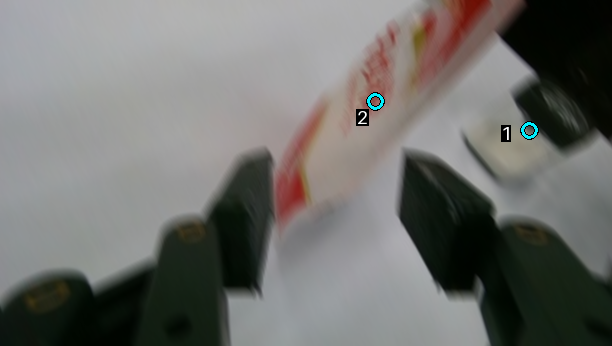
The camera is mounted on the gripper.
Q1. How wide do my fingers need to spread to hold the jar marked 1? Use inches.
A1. 2.7 in

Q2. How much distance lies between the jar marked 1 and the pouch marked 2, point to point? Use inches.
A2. 9.0 in

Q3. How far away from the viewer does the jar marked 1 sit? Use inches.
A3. 11.4 in

